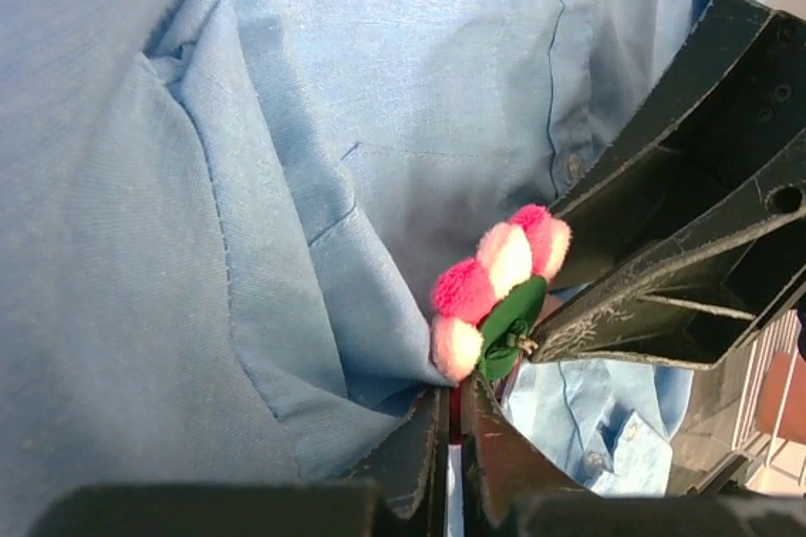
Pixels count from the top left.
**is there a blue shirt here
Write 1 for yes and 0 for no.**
1

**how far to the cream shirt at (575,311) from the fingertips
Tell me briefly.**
I can't find the cream shirt in this picture.

